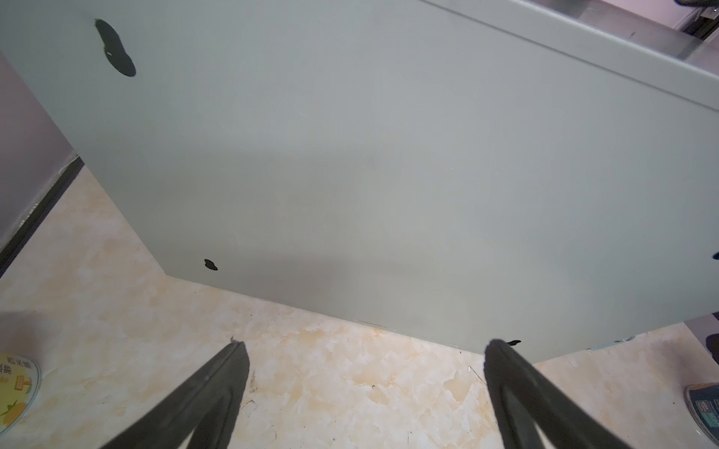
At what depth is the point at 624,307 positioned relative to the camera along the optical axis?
0.224 metres

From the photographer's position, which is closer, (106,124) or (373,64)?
(373,64)

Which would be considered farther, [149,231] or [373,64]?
[149,231]

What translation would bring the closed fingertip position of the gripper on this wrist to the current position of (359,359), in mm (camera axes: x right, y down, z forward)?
(-5, 128, 235)

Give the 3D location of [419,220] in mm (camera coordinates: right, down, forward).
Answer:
(40, 5, 182)

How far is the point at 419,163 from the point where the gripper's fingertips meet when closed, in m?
0.100

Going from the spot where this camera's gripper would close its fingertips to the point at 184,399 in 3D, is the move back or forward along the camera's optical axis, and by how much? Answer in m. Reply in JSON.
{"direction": "back", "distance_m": 0.029}

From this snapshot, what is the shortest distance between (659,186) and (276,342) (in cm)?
36.7

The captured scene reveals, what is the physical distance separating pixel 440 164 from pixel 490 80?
46mm

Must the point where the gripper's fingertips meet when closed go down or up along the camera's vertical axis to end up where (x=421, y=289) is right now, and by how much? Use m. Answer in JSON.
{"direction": "down", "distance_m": 0.021}

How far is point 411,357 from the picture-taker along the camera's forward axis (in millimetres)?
345

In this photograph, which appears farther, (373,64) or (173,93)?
(173,93)

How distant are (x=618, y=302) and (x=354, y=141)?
0.876 feet

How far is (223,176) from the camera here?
179 mm

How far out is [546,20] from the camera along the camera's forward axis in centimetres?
9.4

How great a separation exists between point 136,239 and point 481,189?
0.439 meters

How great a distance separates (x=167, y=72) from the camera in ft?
0.428

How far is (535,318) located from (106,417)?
44.0cm

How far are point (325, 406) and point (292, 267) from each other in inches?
6.42

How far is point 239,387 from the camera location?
0.298 ft

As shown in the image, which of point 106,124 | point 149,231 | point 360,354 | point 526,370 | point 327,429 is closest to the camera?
point 526,370

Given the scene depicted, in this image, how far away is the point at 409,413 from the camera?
0.307 meters

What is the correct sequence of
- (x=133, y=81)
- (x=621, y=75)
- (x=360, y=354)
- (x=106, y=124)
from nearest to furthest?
(x=621, y=75)
(x=133, y=81)
(x=106, y=124)
(x=360, y=354)

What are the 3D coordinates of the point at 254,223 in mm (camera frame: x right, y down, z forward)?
(-94, 8, 215)

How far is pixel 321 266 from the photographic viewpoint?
0.251m

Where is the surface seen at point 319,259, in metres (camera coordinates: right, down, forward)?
(-0.042, 0.042, 0.241)

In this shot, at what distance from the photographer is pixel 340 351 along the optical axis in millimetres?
329
